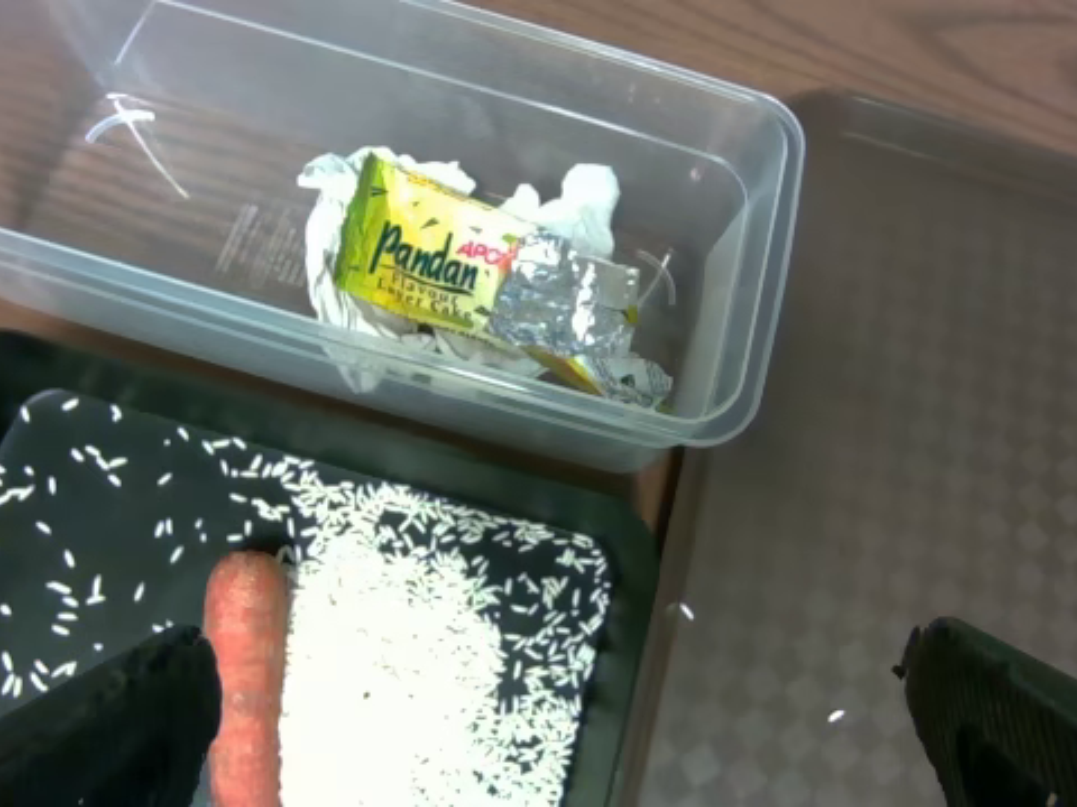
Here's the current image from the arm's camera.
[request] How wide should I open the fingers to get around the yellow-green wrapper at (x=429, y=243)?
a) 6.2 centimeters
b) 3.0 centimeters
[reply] a) 6.2 centimeters
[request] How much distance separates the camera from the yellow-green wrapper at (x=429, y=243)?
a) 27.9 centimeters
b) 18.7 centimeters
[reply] a) 27.9 centimeters
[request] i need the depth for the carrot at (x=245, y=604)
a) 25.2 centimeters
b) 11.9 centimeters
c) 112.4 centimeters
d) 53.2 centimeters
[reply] a) 25.2 centimeters
